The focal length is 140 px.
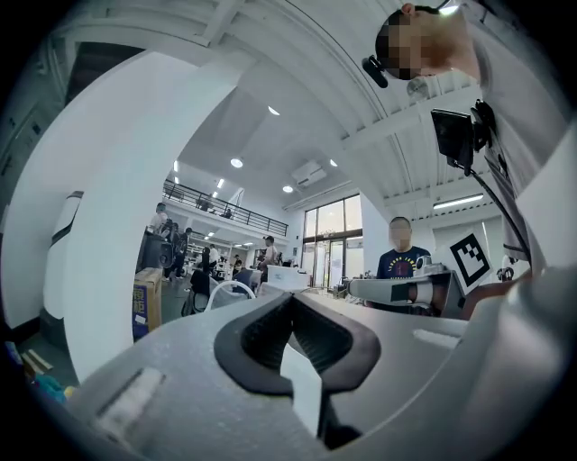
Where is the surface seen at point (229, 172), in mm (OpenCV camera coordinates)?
(-2936, -2599, 5918)

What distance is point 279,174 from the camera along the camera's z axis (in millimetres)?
6298

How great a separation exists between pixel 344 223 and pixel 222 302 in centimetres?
568.0

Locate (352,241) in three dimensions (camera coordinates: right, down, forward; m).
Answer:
(2.585, 0.641, 5.455)

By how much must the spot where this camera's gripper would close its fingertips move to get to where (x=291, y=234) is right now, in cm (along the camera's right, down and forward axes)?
(3.0, 38.9, 748.0)

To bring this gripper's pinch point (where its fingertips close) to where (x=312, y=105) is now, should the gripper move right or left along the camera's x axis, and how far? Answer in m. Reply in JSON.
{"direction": "right", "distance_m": 0.218}

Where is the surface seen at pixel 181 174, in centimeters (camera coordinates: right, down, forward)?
(-496.5, -239.2, 497.6)

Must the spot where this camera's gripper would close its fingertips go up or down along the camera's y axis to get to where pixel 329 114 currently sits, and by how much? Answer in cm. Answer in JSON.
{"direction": "up", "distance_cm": 136.5}

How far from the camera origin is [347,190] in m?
5.61

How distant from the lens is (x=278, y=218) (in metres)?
8.07

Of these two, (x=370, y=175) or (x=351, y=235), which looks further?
(x=351, y=235)

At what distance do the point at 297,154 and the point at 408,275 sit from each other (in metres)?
5.54

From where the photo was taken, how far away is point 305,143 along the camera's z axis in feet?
15.25

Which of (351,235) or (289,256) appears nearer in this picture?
(351,235)

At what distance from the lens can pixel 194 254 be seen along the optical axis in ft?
15.70

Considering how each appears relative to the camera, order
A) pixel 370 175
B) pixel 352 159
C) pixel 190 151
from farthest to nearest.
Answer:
1. pixel 190 151
2. pixel 370 175
3. pixel 352 159

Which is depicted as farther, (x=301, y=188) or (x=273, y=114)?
(x=301, y=188)

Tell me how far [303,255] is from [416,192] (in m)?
5.46

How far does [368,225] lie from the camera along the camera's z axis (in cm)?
470.8

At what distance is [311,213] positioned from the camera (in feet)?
23.97

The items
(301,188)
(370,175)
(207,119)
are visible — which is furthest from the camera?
(301,188)

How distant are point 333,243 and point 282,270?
457.1 centimetres

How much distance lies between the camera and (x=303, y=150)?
4.97 metres

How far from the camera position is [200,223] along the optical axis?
17.259 feet

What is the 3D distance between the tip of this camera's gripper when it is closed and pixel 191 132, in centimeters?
97.5

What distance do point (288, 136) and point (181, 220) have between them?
5228 mm

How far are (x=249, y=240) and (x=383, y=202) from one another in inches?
239.45
